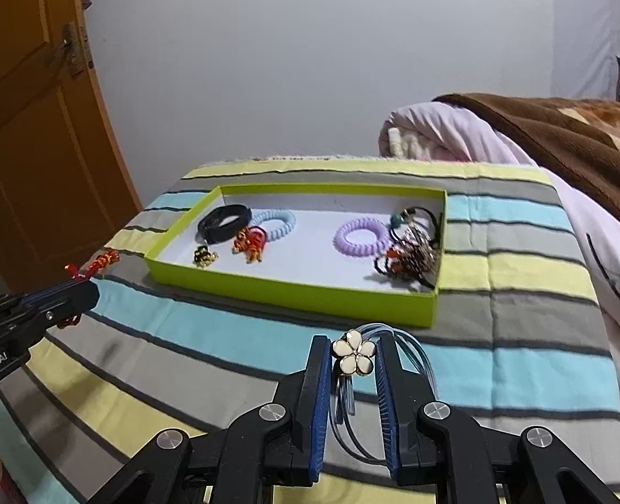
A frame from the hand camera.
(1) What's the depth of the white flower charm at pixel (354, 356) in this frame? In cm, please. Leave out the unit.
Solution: 11.0
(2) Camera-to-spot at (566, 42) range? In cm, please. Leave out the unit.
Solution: 113.0
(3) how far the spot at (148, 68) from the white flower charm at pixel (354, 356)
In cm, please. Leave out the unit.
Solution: 140.0
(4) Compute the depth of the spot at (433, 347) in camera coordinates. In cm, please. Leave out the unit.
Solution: 21.1
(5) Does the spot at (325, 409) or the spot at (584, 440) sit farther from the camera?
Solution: spot at (584, 440)
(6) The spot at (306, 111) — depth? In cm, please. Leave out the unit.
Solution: 129.4
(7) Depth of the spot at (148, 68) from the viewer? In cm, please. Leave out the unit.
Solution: 107.5
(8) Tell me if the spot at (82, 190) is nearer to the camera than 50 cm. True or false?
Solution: false
